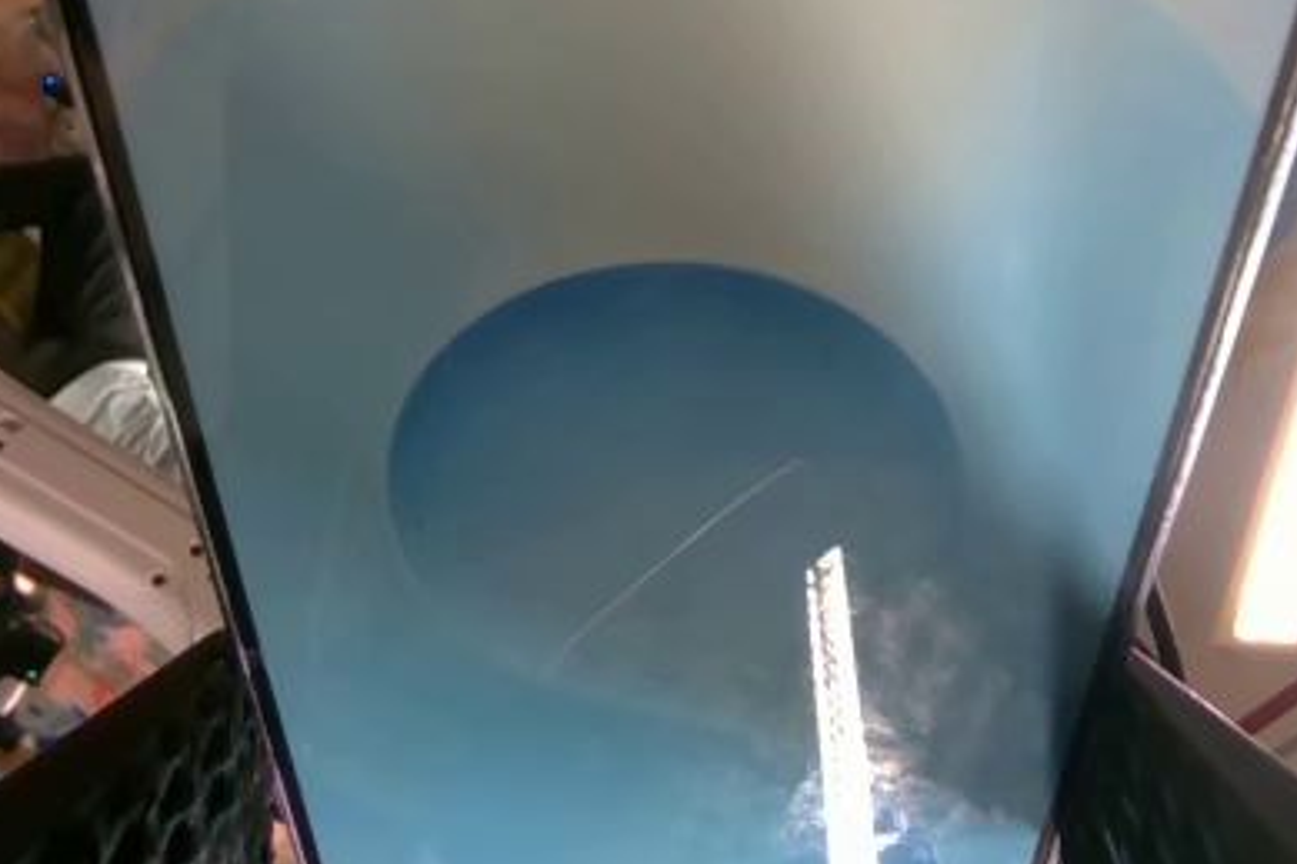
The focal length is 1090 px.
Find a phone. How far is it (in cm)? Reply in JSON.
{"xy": [695, 141], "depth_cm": 6.4}
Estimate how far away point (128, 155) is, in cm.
6.5
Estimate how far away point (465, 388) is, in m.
0.07
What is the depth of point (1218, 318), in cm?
6.8
